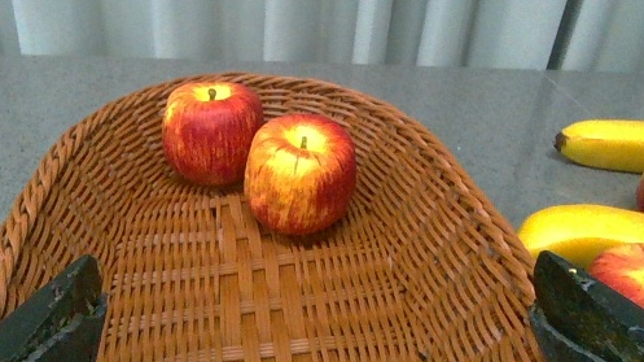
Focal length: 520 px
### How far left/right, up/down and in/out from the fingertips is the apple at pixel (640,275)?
right: 18.3 cm; down: 11.4 cm; forward: 11.5 cm

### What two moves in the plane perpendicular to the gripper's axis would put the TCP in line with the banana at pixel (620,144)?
right: 28.0 cm; down: 13.1 cm

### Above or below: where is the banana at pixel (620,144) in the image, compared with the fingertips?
above

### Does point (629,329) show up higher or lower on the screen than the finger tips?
lower

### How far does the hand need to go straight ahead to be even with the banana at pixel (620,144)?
28.2 cm

